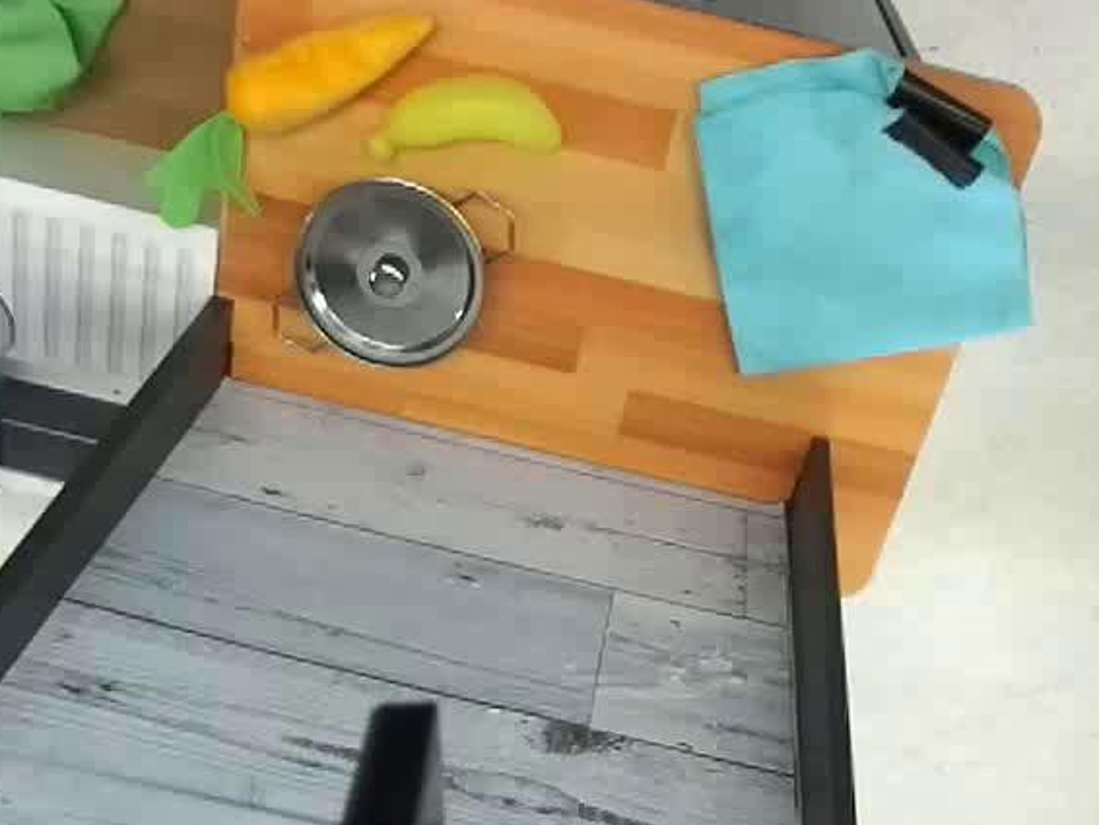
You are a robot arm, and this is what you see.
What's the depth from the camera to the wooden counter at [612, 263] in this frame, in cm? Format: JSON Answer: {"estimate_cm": 74.9}
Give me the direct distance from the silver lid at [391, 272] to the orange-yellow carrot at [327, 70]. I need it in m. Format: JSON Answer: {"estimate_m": 0.107}
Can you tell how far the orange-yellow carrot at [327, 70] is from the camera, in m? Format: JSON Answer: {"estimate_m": 0.686}
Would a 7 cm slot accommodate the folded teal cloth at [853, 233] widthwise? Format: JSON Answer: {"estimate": false}
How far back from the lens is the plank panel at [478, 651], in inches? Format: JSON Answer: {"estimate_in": 24.9}
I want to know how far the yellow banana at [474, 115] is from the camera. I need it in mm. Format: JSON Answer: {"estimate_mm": 700}
